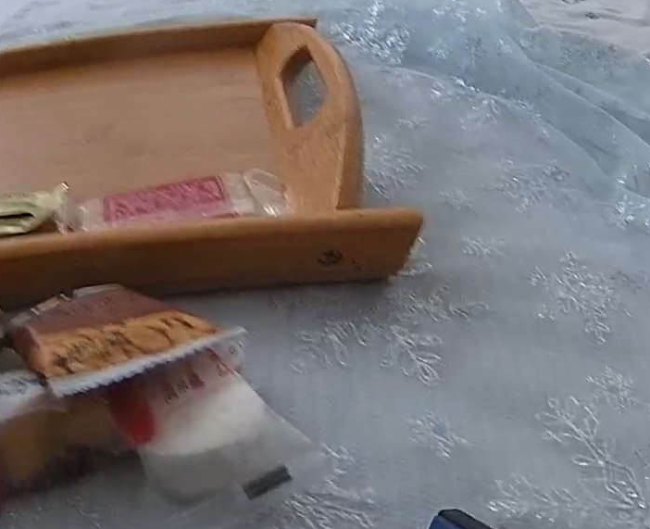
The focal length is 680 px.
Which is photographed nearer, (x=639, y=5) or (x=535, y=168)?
(x=535, y=168)

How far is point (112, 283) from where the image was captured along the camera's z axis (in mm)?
221

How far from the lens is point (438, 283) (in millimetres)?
237

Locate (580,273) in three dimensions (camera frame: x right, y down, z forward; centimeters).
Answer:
(9.4, 0.2, 24.2)

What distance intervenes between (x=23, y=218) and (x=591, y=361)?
7.99 inches

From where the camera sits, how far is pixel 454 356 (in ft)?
0.683

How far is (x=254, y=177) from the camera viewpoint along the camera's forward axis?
10.79 inches

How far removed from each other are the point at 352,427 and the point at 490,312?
6.9cm

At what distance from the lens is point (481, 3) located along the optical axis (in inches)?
16.27

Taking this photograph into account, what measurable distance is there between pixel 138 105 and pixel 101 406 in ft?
0.751

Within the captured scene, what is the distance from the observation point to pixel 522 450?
0.177m

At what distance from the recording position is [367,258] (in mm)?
231

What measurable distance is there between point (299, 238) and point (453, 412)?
0.075m

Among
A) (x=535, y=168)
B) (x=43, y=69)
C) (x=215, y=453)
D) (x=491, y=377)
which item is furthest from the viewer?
(x=43, y=69)

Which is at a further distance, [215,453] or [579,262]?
[579,262]

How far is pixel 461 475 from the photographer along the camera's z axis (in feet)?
0.560

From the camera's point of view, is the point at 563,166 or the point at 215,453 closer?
the point at 215,453

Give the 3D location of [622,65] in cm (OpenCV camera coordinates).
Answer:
(17.7, -11.9, 37.0)

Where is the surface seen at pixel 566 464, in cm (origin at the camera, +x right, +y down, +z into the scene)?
(6.6, 5.1, 17.3)

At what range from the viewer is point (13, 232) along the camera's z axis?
230 millimetres

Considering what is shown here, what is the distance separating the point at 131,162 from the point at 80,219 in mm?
59

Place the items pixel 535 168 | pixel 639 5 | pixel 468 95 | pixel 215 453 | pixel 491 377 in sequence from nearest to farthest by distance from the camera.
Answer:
pixel 215 453 → pixel 491 377 → pixel 535 168 → pixel 468 95 → pixel 639 5

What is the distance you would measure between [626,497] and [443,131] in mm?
212
